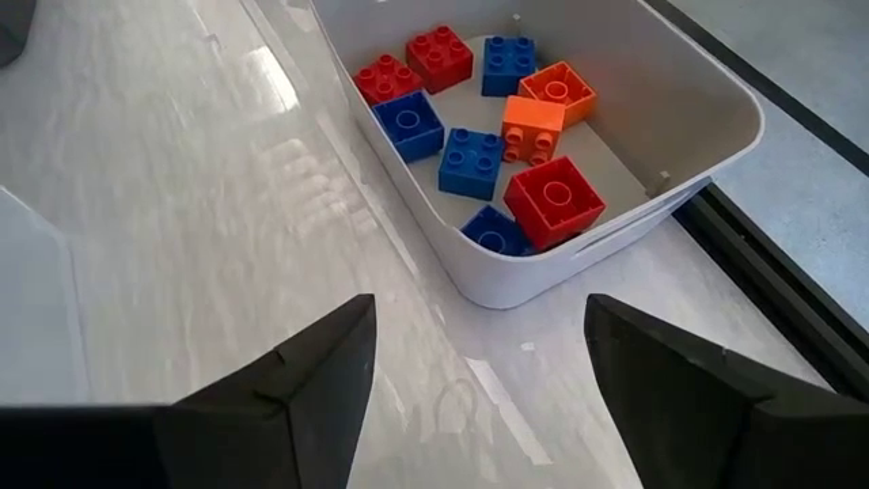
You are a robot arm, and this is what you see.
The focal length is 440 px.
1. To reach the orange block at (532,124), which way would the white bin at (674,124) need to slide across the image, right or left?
Left
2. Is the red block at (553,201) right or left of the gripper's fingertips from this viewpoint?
Right
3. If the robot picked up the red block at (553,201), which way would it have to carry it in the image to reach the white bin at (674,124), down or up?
Up
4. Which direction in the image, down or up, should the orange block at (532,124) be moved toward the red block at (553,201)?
Down
